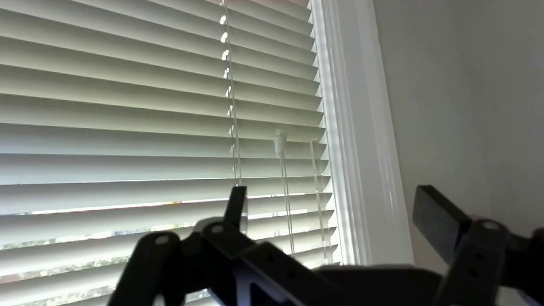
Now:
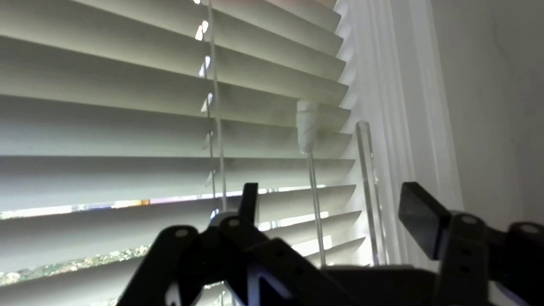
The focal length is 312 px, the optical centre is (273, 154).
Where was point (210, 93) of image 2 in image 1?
[232, 126]
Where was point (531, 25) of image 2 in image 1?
[493, 58]
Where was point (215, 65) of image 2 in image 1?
[234, 110]
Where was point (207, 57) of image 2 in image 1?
[232, 105]
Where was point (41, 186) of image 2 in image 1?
[162, 167]
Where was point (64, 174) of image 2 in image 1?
[170, 163]
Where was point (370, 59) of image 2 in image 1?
[334, 98]
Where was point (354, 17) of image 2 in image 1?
[324, 71]
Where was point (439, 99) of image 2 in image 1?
[386, 122]
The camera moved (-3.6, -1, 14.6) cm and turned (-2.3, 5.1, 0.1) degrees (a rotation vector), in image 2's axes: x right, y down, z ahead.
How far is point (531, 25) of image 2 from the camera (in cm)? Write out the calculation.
Same point in image 1: (493, 58)
Lens distortion: small
Without the rotation = (493, 58) rotated by (2.3, -5.1, -0.1) degrees = (456, 50)
Parallax in x = 456 - 531 = -75 px
Pixels from centre = 456 - 273 = 183 px
Depth = (focal length * move right - pixels from centre * move ahead) / parallax = (312 * (-3.6) - 183 * 14.6) / (-75) = (-1123.2 - 2671.8) / (-75) = -3795 / (-75) = 50.6 cm
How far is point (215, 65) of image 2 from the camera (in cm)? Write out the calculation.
Same point in image 1: (234, 110)
Lens distortion: small
Without the rotation = (234, 110) rotated by (2.3, -5.1, -0.1) degrees = (205, 96)
Parallax in y = 96 - 65 = 31 px
Pixels from centre = 96 - 154 = -58 px
Depth = (focal length * move down - pixels from centre * move ahead) / parallax = (312 * (-1) - (-58) * 14.6) / 31 = (-312 - (-846.8)) / 31 = 534.8 / 31 = 17.3 cm
